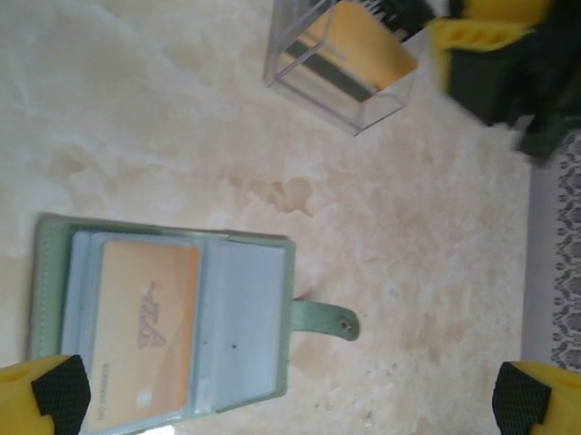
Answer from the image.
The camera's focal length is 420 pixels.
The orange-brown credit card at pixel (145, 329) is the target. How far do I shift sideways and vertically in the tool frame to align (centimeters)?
Left by 7.2cm, then down by 6.5cm
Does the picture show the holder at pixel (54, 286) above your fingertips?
Yes
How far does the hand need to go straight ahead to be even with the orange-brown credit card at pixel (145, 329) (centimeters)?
9.4cm
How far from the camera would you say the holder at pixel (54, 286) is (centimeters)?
18.4cm
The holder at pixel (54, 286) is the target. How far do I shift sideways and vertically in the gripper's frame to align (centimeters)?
Left by 10.4cm, then down by 3.3cm
